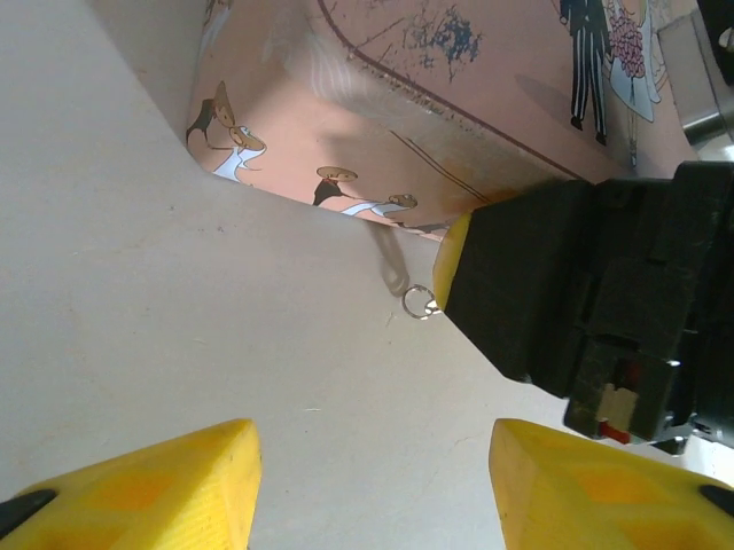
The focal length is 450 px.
Tell me how much more distant point (490, 414) is than point (280, 490). Use inches.

2.8

Give me the range from the camera to point (25, 317). Use inches.

4.8

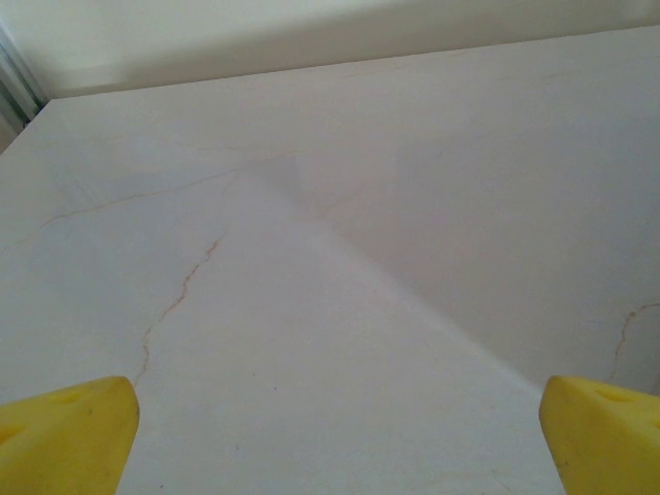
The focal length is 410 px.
Give me the range from the camera to point (83, 283). Use inches.

9.2

